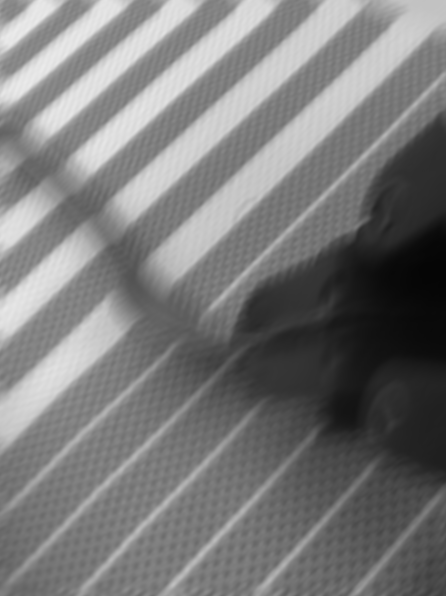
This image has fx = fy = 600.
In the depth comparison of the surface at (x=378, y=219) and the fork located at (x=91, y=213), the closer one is the surface at (x=378, y=219).
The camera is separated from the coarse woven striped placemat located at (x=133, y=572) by 0.107m.
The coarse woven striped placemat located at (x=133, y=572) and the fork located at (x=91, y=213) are 0.088m apart.
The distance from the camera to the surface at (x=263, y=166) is 0.155m.
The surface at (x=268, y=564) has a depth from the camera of 0.102m.
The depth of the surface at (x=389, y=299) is 0.077m.
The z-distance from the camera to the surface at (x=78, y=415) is 0.129m.
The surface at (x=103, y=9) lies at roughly 0.209m from the camera.
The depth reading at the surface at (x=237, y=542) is 0.106m.
